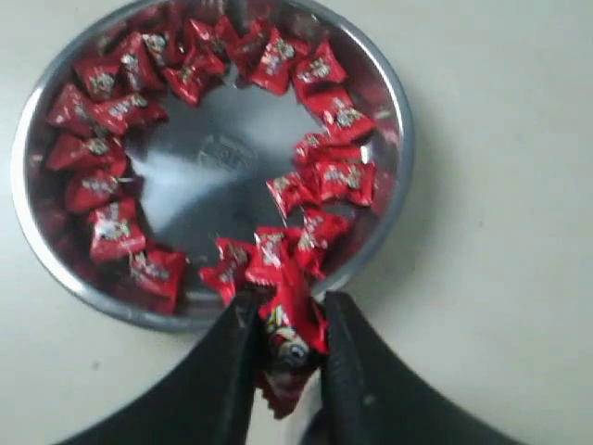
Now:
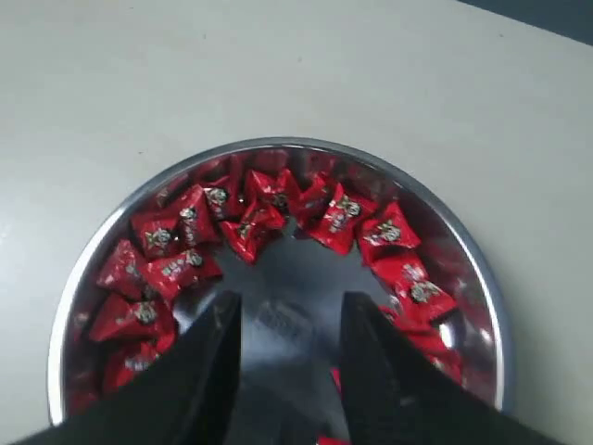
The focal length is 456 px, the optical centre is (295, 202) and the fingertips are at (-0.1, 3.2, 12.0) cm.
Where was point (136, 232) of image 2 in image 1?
[80, 77]
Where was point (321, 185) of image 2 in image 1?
[258, 31]
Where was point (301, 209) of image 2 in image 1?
[239, 54]
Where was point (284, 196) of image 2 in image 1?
[223, 42]
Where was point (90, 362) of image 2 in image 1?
[51, 188]
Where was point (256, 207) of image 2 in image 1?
[195, 53]
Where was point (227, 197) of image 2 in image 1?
[166, 44]
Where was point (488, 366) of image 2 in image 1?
[394, 168]
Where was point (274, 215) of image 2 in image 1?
[214, 61]
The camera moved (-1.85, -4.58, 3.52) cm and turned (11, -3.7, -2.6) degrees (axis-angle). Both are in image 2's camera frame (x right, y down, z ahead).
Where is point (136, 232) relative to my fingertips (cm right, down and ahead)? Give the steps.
Same point in image 1: (80, 77)
Lens distortion: small
Corrected for the turn = (80, 77) rotated by (-11, 3.7, 2.6) degrees = (125, 161)
Parallax in y = 161 - 232 = -71 px
Pixels from centre = 161 - 202 = -41 px
Depth = (focal length × move down - pixels from centre × move ahead) / parallax = (456 × (-4.58) - (-41) × 3.52) / (-71) = (-2088.48 - (-144.32)) / (-71) = -1944.16 / (-71) = 27.4 cm
Right of the camera = (x - centre x) × depth / focal length = (136 - 295) × 27.4 / 456 = -9.6 cm
Down from the camera = (y - centre y) × depth / focal length = (232 - 202) × 27.4 / 456 = 1.8 cm
From the fingertips = (right, down, depth) - fingertips = (-9.6, 1.8, 27.4) - (-0.1, 3.2, 12.0) = (-9.5, -1.4, 15.4) cm
Between the fingers? no
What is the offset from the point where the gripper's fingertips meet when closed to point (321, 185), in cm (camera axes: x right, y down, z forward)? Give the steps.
Same point in image 1: (258, 31)
Lens distortion: small
Corrected for the turn = (258, 31) rotated by (-11, 3.7, 2.6) degrees = (294, 125)
Parallax in y = 125 - 185 = -60 px
Pixels from centre = 125 - 202 = -77 px
Depth = (focal length × move down - pixels from centre × move ahead) / parallax = (456 × (-4.58) - (-77) × 3.52) / (-60) = (-2088.48 - (-271.04)) / (-60) = -1817.44 / (-60) = 30.3 cm
Right of the camera = (x - centre x) × depth / focal length = (321 - 295) × 30.3 / 456 = 1.7 cm
Down from the camera = (y - centre y) × depth / focal length = (185 - 202) × 30.3 / 456 = -1.1 cm
From the fingertips = (right, down, depth) - fingertips = (1.7, -1.1, 30.3) - (-0.1, 3.2, 12.0) = (1.8, -4.3, 18.3) cm
Between the fingers? no
